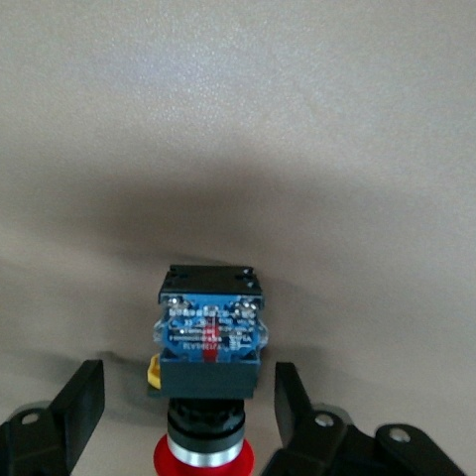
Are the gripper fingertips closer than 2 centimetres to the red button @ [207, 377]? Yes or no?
no
